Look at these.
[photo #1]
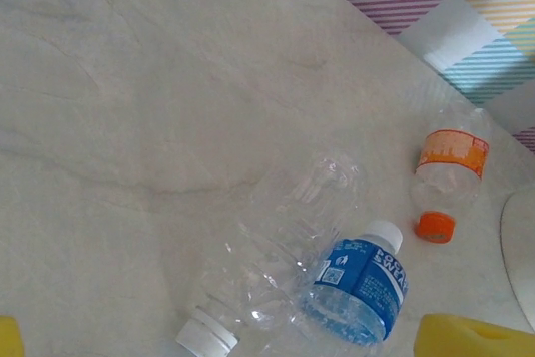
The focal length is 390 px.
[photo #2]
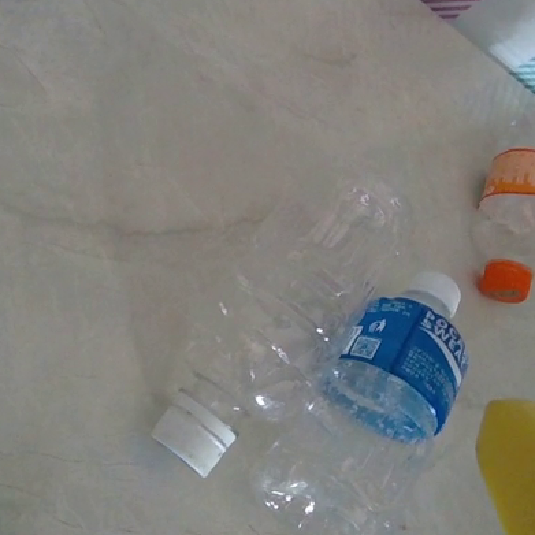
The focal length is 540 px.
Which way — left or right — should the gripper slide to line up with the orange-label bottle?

right

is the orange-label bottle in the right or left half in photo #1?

right

